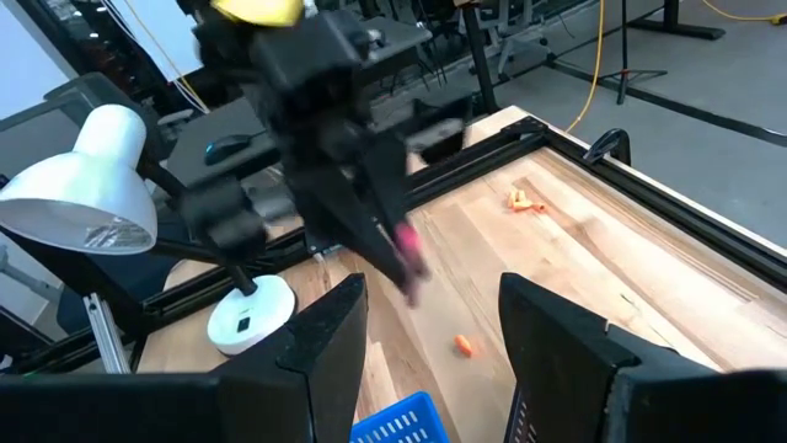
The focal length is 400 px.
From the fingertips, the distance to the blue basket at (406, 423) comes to 0.285 m.
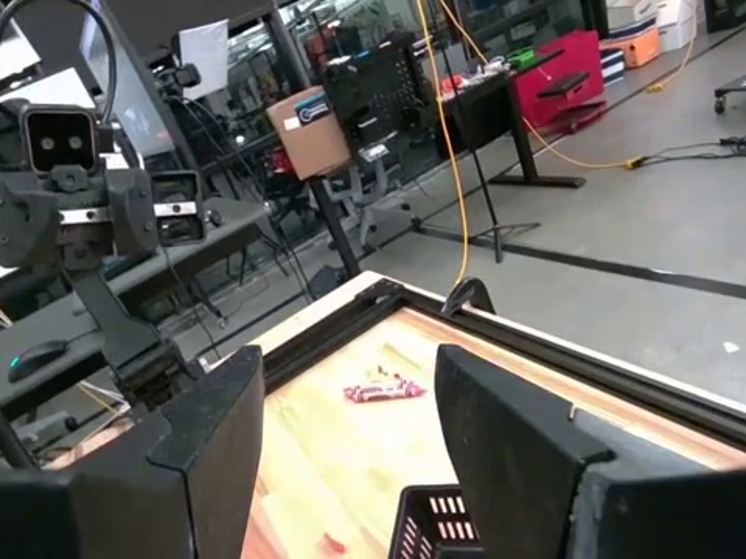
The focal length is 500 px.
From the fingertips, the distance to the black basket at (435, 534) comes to 0.349 m.
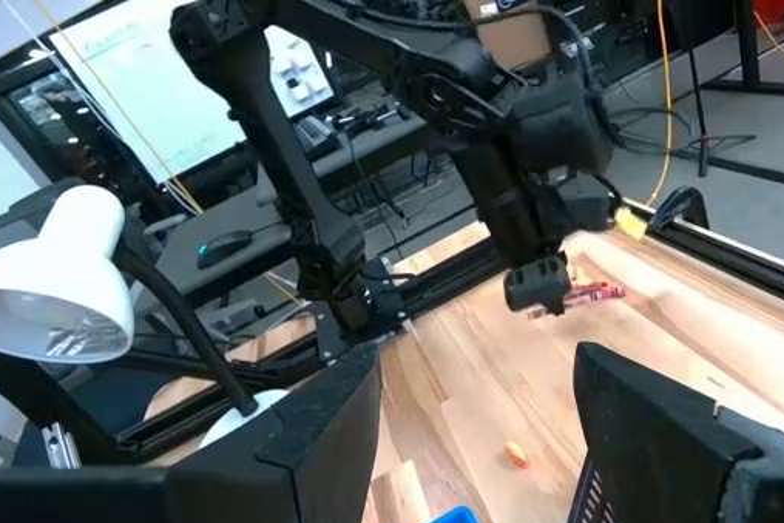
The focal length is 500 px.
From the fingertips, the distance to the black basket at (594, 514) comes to 0.263 m.
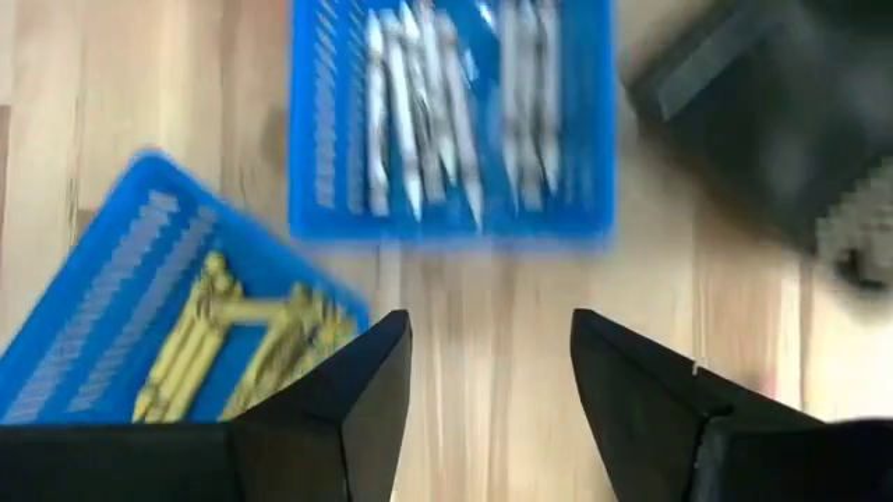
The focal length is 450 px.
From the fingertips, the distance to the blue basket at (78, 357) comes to 0.207 m.
